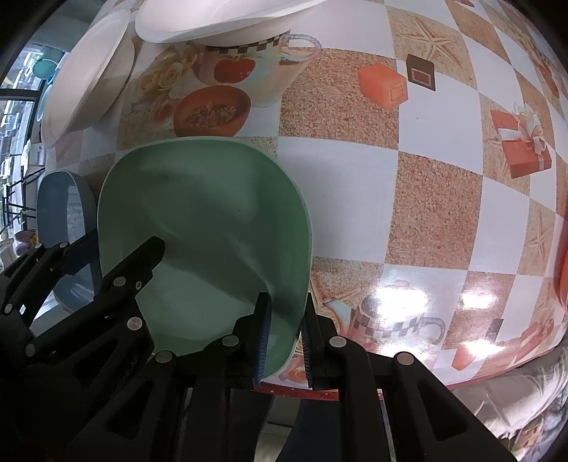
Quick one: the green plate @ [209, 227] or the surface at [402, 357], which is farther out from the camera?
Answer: I think the green plate @ [209, 227].
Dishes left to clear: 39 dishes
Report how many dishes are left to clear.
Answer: There are 39 dishes left to clear.
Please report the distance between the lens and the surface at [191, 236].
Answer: Approximately 123 mm.
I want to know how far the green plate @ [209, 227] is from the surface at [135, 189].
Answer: Around 55 mm.
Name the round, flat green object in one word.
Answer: Plate
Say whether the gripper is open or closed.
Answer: The gripper is open.
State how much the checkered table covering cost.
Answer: I can't tell what the table covering cost from the photo.
